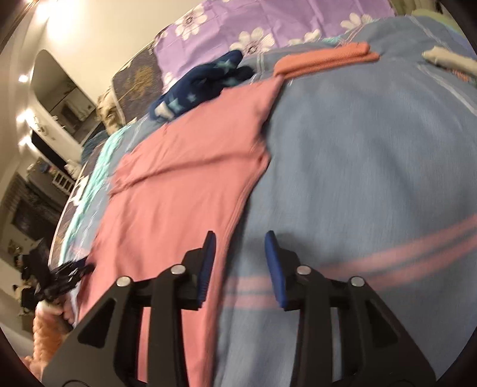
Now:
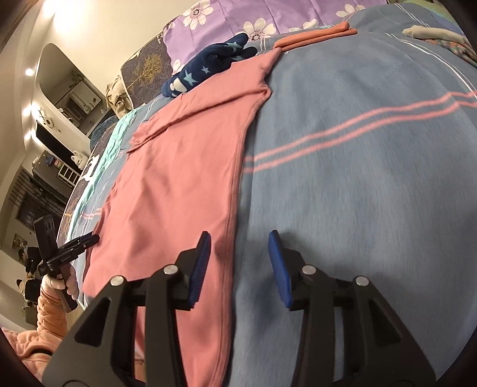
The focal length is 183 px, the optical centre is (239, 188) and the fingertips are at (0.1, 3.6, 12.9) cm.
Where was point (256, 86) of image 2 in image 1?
[249, 147]
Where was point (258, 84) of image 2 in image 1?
[252, 144]
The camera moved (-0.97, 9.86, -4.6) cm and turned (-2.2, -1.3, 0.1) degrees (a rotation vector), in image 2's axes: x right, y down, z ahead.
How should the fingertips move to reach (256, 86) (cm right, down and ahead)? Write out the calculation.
Same point in image 1: (249, 147)
Lens distortion: too large to triangulate
Estimated depth ~ 24.1 cm
Right of the camera ~ 2.5 cm
Down from the camera ~ -15.2 cm
Offset = (right, down, depth) - fingertips = (2.5, -15.2, 24.1) - (0.1, 3.6, 12.9) = (2.4, -18.8, 11.2) cm
Would the fingertips close on that exact spot? no
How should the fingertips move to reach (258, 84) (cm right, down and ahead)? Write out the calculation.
Same point in image 1: (252, 144)
Lens distortion: too large to triangulate
Estimated depth ~ 24.1 cm
Right of the camera ~ 2.9 cm
Down from the camera ~ -15.6 cm
Offset = (right, down, depth) - fingertips = (2.9, -15.6, 24.1) - (0.1, 3.6, 12.9) = (2.8, -19.2, 11.2) cm
Would the fingertips close on that exact spot? no
